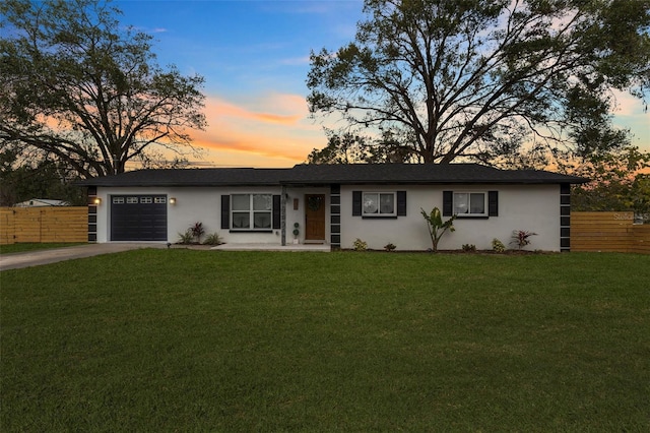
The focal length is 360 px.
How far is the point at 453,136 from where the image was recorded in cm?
2300

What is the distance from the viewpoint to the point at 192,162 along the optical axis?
75.6ft

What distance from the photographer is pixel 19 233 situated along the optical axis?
16.0 m

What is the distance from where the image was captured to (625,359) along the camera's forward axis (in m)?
3.62

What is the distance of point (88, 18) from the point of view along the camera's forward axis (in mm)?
20469

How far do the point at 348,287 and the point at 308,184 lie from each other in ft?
23.3

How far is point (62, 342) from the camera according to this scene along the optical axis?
4.03 meters

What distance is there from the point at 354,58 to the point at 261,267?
17.1 m

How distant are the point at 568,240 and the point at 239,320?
1287 cm

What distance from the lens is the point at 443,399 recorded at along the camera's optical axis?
2834 mm

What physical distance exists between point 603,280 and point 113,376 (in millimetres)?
8839

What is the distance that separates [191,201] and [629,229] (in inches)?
657

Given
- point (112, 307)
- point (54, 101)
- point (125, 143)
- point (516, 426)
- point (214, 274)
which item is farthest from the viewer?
point (125, 143)

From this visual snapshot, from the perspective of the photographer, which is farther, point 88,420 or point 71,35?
point 71,35

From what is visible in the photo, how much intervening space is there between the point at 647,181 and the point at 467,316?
11.0ft

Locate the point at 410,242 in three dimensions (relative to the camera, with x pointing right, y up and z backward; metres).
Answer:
(3.13, -0.95, -13.27)

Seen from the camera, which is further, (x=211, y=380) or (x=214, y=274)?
(x=214, y=274)

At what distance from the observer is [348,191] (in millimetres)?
13484

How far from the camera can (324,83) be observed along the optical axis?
22891 millimetres

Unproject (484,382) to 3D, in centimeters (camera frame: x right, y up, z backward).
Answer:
(138, -143, -314)

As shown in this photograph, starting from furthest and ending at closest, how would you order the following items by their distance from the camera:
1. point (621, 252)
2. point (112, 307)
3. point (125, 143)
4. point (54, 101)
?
point (125, 143) > point (54, 101) > point (621, 252) > point (112, 307)

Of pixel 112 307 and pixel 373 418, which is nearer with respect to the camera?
pixel 373 418

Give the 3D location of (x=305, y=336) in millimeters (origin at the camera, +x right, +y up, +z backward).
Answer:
(-231, -1401, -4230)
